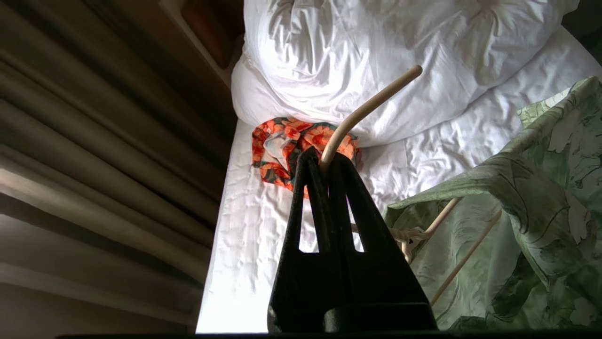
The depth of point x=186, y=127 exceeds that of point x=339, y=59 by 100 centimetres.
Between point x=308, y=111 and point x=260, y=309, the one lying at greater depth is point x=308, y=111.
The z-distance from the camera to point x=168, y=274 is 164 centimetres.
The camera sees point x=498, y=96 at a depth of 80 centimetres.
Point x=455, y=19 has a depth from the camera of 77 centimetres.
